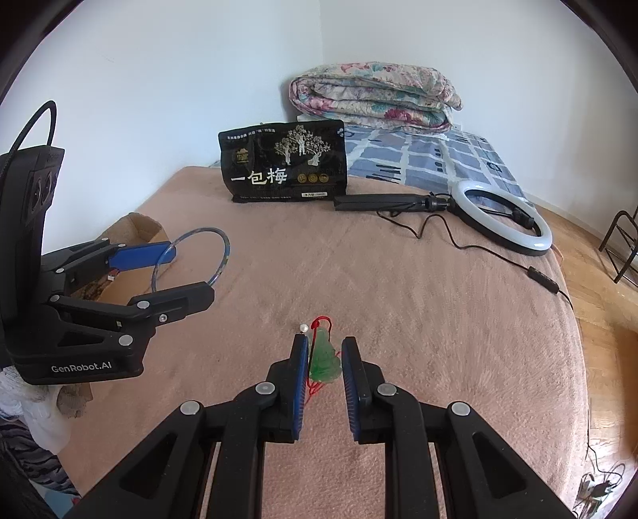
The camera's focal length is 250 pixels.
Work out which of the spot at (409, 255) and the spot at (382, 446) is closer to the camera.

spot at (382, 446)

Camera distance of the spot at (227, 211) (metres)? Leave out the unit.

0.440

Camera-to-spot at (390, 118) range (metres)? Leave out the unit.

0.854

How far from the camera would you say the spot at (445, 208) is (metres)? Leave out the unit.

0.412

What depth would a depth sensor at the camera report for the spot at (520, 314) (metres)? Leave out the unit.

0.248

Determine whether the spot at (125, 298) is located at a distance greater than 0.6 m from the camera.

No.

